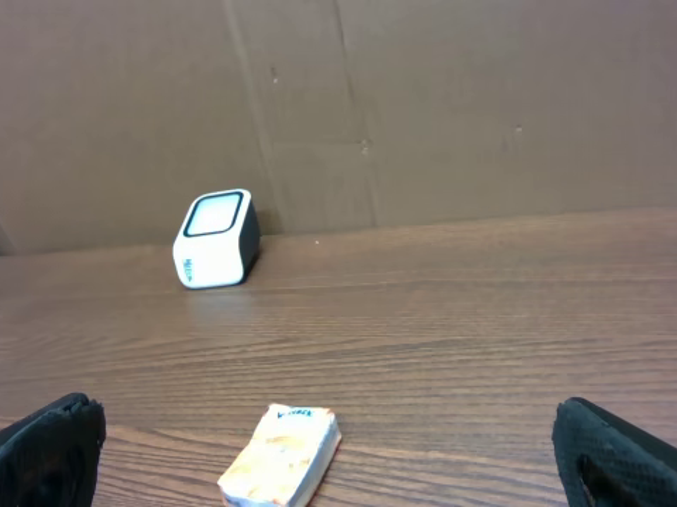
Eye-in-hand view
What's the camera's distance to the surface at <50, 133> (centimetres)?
Close to 76.0 cm.
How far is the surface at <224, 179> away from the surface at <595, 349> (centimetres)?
~54.0 cm
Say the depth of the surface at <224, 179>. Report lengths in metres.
Looks like 0.696 m.
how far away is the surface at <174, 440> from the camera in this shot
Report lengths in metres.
Maybe 0.356 m.
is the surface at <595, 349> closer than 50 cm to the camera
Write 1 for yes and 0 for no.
1
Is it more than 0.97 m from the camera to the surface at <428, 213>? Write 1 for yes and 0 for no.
0
